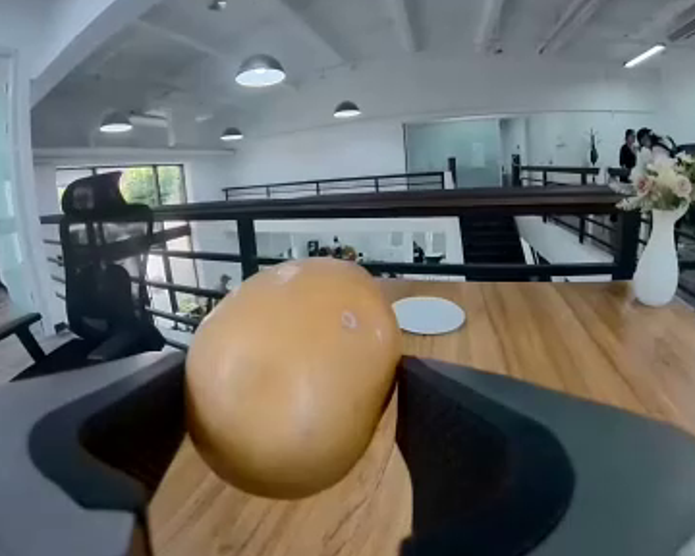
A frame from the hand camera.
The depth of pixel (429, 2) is 320.6 centimeters.
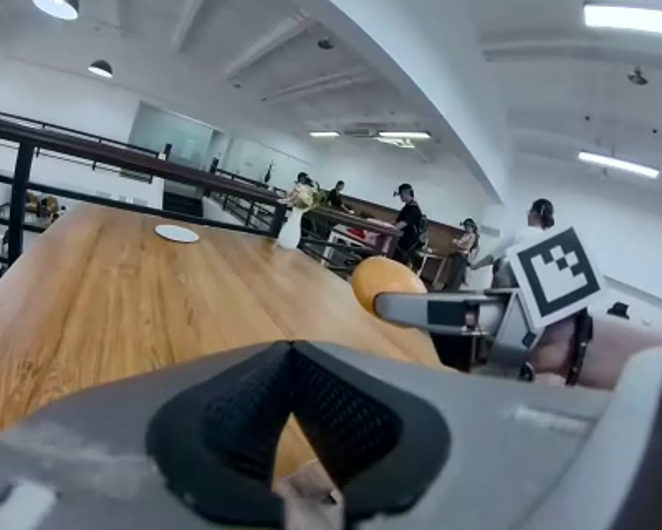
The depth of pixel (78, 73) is 251.2 centimeters.
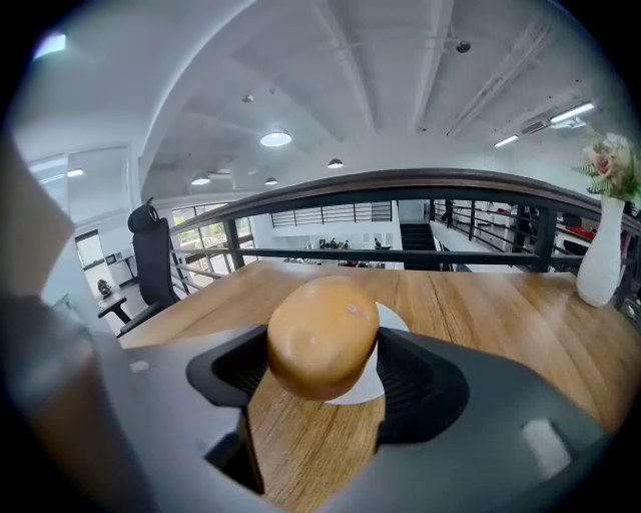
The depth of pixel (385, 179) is 34.5 centimeters.
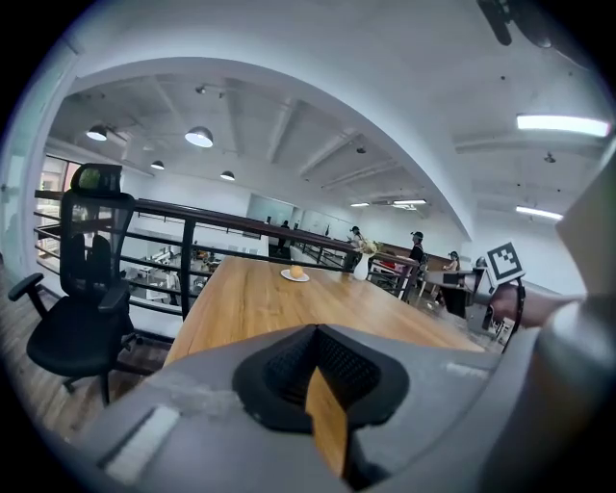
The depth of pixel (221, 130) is 338.7 centimeters.
